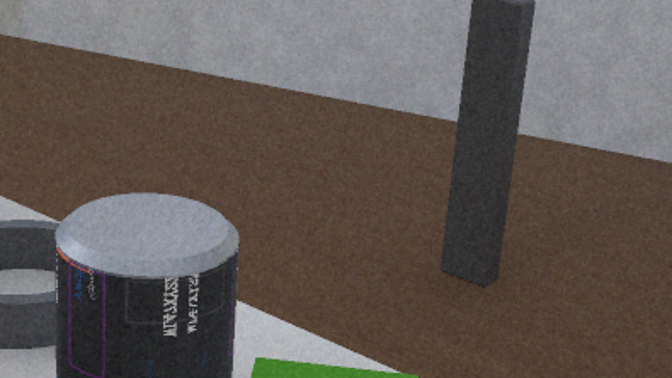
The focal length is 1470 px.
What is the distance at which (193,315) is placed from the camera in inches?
19.91

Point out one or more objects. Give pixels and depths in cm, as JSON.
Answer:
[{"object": "can", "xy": [147, 355], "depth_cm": 50.5}]

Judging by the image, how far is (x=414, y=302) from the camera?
2363 mm

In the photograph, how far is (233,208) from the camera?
8.697 feet

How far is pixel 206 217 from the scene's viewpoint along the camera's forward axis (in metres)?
0.532

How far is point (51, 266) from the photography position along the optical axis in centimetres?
75.0

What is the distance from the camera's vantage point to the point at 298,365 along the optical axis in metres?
0.643

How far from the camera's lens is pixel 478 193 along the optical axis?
238.2 centimetres
